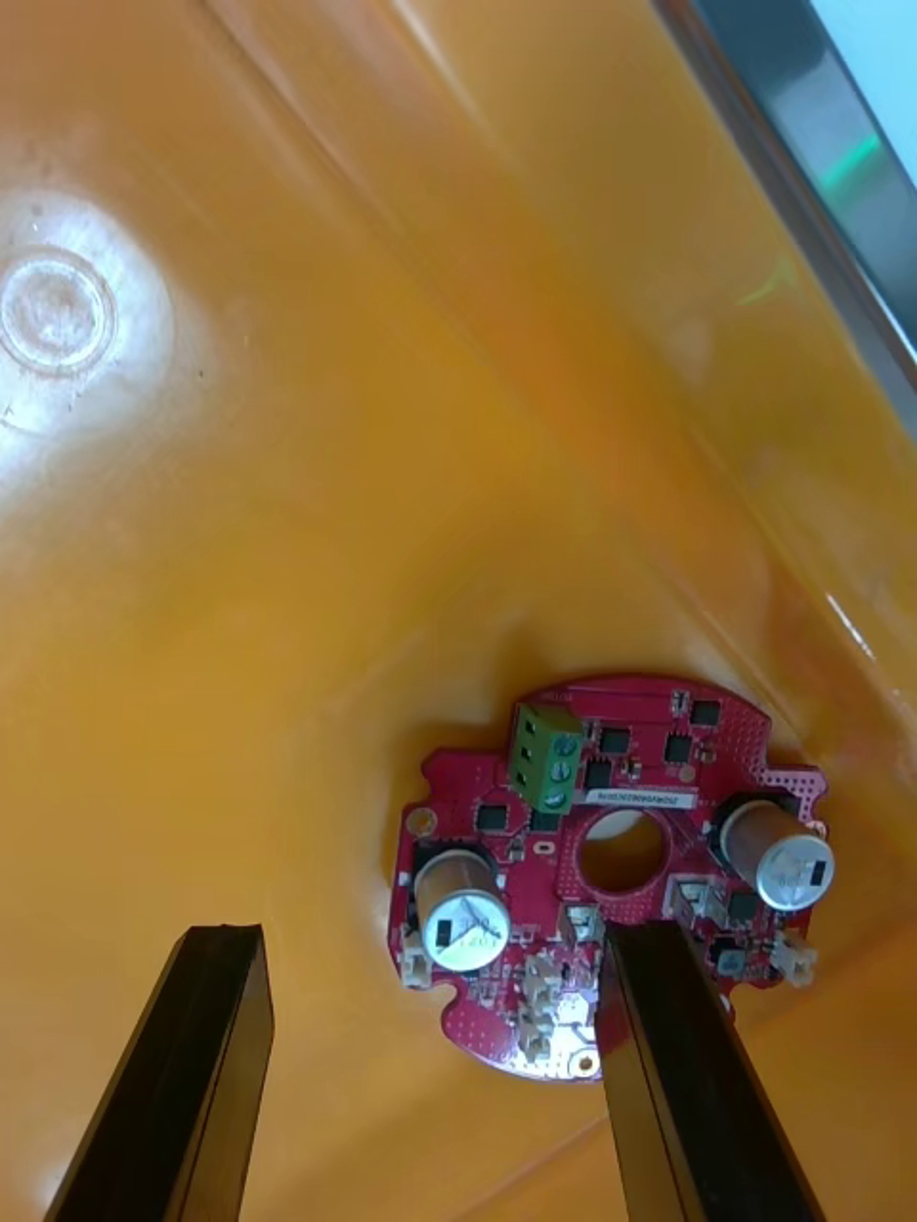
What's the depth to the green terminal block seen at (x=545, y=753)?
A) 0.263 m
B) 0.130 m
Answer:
B) 0.130 m
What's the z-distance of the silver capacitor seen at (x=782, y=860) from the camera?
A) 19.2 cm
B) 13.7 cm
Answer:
B) 13.7 cm
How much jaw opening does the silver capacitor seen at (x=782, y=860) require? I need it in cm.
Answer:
1.5 cm.
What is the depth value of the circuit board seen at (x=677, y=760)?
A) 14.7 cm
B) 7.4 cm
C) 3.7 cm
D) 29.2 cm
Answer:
A) 14.7 cm
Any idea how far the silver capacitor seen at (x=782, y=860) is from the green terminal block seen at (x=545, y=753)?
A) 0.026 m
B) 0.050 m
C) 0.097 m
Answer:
B) 0.050 m
